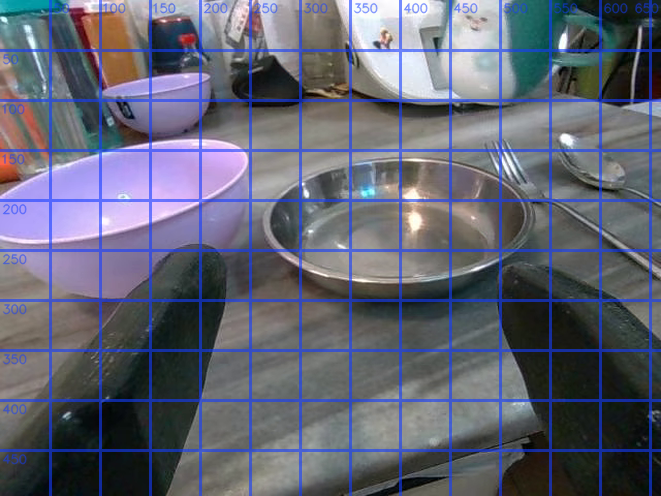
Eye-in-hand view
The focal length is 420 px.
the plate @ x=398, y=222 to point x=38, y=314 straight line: 22.4 cm
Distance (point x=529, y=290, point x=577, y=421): 2.5 cm
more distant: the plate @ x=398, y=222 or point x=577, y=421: the plate @ x=398, y=222
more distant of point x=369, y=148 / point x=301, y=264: point x=369, y=148
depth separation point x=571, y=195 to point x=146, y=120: 20.9 cm
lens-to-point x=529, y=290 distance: 8.6 cm
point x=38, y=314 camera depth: 24.2 cm
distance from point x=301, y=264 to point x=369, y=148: 25.7 cm
